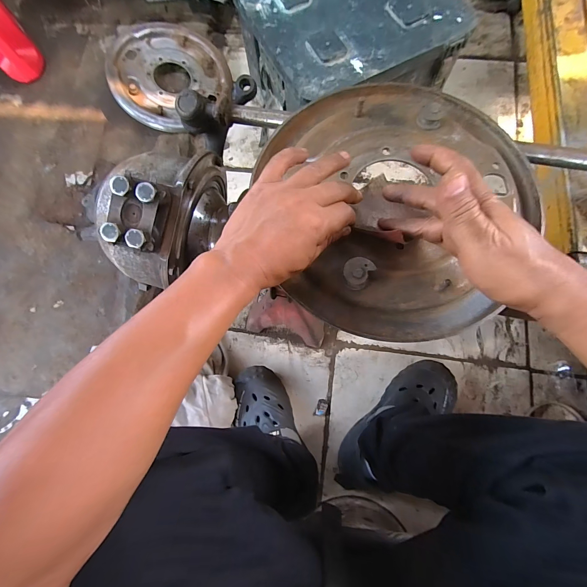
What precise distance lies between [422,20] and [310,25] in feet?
0.683

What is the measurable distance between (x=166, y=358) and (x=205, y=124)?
1.144 ft

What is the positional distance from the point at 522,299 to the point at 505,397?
1.719ft

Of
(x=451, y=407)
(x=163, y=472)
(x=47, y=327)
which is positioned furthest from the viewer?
(x=47, y=327)

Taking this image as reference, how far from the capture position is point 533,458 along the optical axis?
0.910 ft

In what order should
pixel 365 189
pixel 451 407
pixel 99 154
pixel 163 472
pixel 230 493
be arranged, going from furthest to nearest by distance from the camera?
pixel 99 154
pixel 451 407
pixel 365 189
pixel 230 493
pixel 163 472

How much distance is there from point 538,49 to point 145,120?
2.888ft

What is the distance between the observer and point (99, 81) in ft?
2.554

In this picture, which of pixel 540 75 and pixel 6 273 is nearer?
pixel 540 75

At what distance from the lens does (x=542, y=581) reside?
0.709 feet

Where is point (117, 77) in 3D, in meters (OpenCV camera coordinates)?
(-0.415, -0.507, 0.701)

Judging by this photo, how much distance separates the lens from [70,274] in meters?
0.679

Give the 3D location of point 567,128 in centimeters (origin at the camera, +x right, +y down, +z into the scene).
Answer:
(50.4, -30.3, 54.7)

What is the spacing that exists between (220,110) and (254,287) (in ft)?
0.865

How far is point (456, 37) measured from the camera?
53.6cm

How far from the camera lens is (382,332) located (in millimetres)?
294

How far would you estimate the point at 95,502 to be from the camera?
0.163 meters

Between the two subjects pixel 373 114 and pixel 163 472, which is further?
pixel 373 114

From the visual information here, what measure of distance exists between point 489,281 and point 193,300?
208 mm

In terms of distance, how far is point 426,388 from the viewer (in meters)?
0.563

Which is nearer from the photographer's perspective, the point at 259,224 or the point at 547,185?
the point at 259,224

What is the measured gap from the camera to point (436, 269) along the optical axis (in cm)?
29.1

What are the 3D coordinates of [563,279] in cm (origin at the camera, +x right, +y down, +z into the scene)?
(17.5, -0.9, 19.3)
